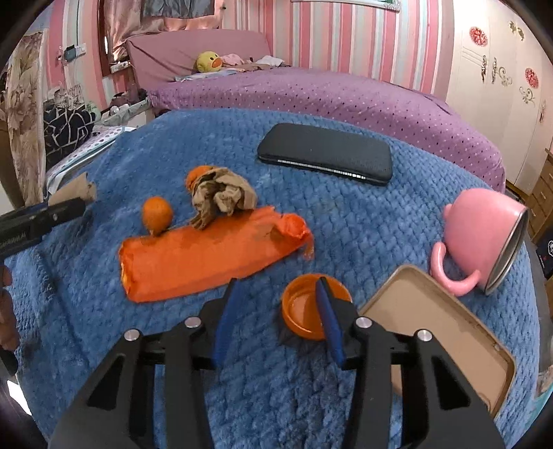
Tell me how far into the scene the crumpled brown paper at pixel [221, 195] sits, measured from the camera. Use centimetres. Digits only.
15.2
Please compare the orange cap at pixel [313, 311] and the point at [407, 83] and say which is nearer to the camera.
orange cap at pixel [313, 311]
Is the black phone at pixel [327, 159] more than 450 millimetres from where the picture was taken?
No
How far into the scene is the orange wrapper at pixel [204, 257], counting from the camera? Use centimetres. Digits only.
14.6
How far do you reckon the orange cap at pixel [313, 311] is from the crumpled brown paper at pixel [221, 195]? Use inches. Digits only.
4.0
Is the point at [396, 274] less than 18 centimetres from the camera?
Yes
